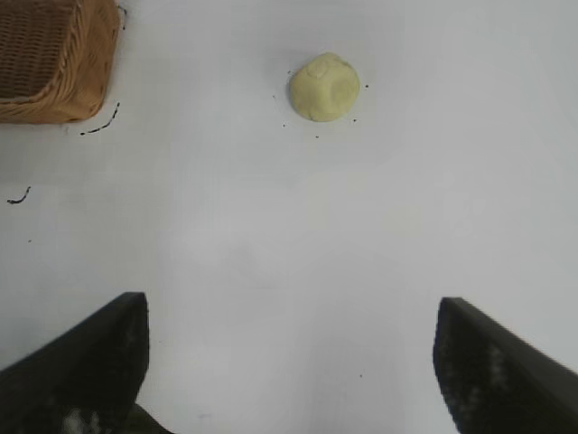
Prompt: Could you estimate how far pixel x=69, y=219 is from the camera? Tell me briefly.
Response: It's roughly 421 mm from the lens.

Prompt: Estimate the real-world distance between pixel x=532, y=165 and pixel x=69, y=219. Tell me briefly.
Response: Roughly 408 mm.

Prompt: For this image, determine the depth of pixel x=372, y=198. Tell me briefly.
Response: 402 mm from the camera.

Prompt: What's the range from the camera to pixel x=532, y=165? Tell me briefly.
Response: Approximately 397 mm.

